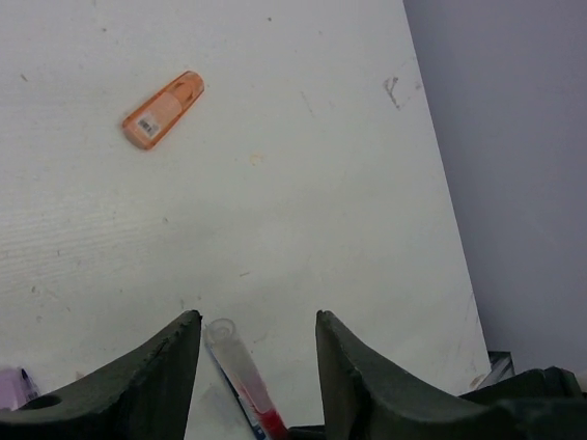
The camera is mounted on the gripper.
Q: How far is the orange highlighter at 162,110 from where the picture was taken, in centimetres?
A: 30.6 cm
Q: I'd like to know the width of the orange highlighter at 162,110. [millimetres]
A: 24 mm
